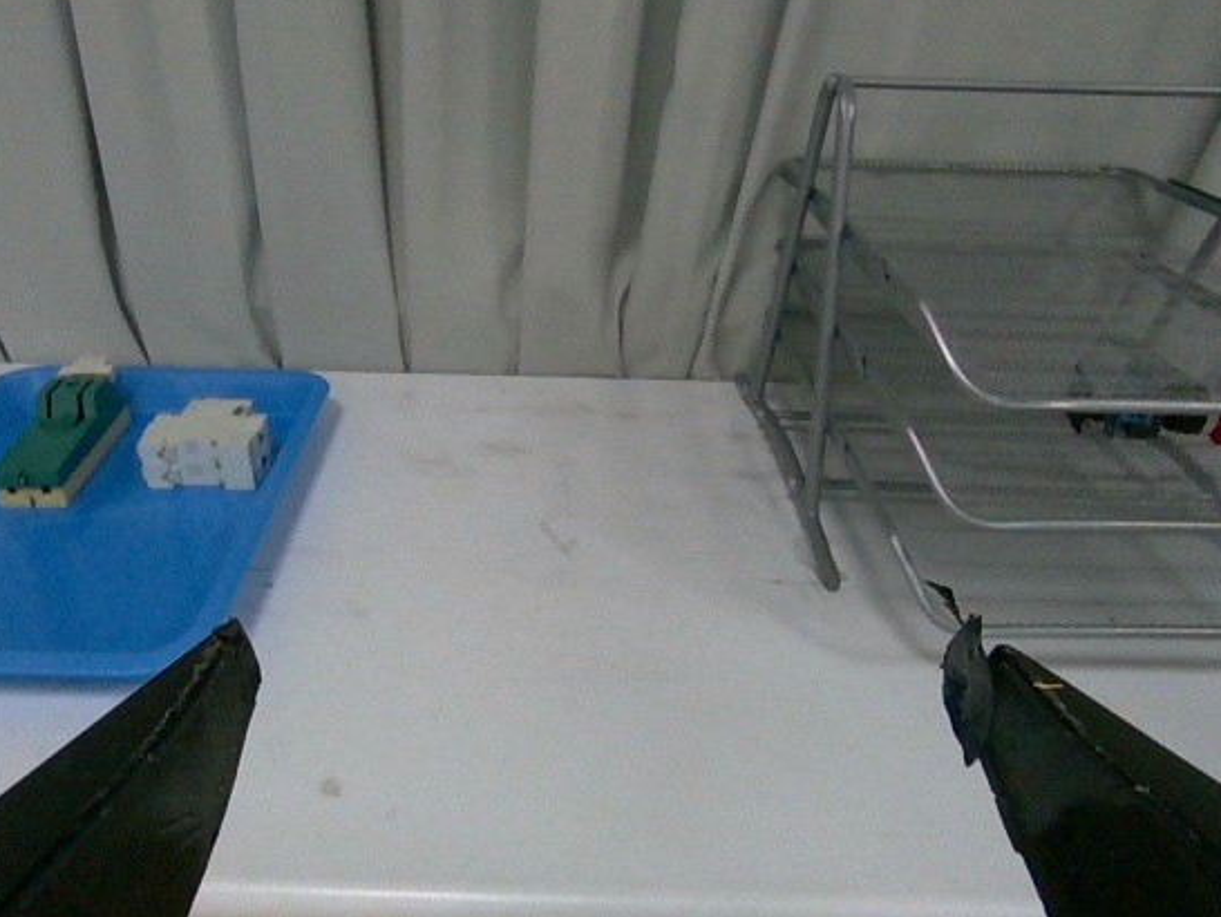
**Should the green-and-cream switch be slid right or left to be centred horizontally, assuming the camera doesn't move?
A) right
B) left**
A) right

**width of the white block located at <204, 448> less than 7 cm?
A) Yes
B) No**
B) No

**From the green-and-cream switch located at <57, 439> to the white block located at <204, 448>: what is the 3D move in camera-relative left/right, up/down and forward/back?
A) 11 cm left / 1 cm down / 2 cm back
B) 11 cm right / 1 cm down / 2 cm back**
B) 11 cm right / 1 cm down / 2 cm back

